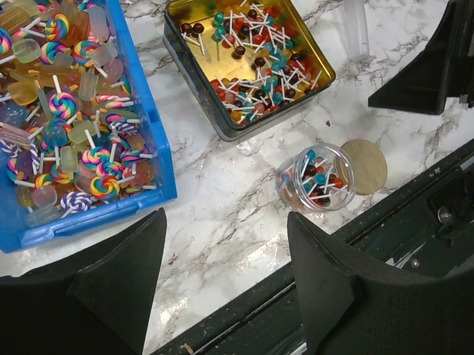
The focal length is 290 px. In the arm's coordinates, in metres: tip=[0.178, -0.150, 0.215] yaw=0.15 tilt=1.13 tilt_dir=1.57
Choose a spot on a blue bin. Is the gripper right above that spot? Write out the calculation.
Blue bin: pixel (17, 237)
Where the gripper would land: (183, 235)
Gap right in the picture ≈ -0.147 m
Gap up in the picture ≈ -0.006 m
Picture right, in the arm's axes = (cos(yaw), sin(yaw)) = (cos(0.15), sin(0.15)) = (0.989, 0.149)
Picture up, in the arm's axes = (-sin(yaw), cos(yaw)) = (-0.149, 0.989)
Move = gap right × picture right + gap up × picture up = -0.147 × (0.989, 0.149) + (-0.006) × (-0.149, 0.989) = (-0.144, -0.028) m
New position = tip + move = (0.178, -0.150) + (-0.144, -0.028) = (0.034, -0.178) m
Length of the move = √((-0.144)² + (-0.028)²) = 0.147 m
Lined up (within 0.02 m)? 0.147 ≥ 0.02, so no
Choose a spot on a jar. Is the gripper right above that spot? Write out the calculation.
Jar: pixel (315, 180)
Where the gripper would land: (183, 235)
Gap right in the picture ≈ 0.152 m
Gap up in the picture ≈ 0.065 m
Picture right, in the arm's axes = (cos(yaw), sin(yaw)) = (cos(0.15), sin(0.15)) = (0.989, 0.149)
Picture up, in the arm's axes = (-sin(yaw), cos(yaw)) = (-0.149, 0.989)
Move = gap right × picture right + gap up × picture up = 0.152 × (0.989, 0.149) + 0.065 × (-0.149, 0.989) = (0.141, 0.087) m
New position = tip + move = (0.178, -0.150) + (0.141, 0.087) = (0.319, -0.063) m
Length of the move = √(0.141² + 0.087²) = 0.166 m
Lined up (within 0.02 m)? 0.166 ≥ 0.02, so no
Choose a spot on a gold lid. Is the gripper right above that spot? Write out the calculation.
Gold lid: pixel (367, 159)
Where the gripper would land: (183, 235)
Gap right in the picture ≈ 0.269 m
Gap up in the picture ≈ 0.115 m
Picture right, in the arm's axes = (cos(yaw), sin(yaw)) = (cos(0.15), sin(0.15)) = (0.989, 0.149)
Picture up, in the arm's axes = (-sin(yaw), cos(yaw)) = (-0.149, 0.989)
Move = gap right × picture right + gap up × picture up = 0.269 × (0.989, 0.149) + 0.115 × (-0.149, 0.989) = (0.249, 0.154) m
New position = tip + move = (0.178, -0.150) + (0.249, 0.154) = (0.427, 0.004) m
Length of the move = √(0.249² + 0.154²) = 0.293 m
Lined up (within 0.02 m)? 0.293 ≥ 0.02, so no
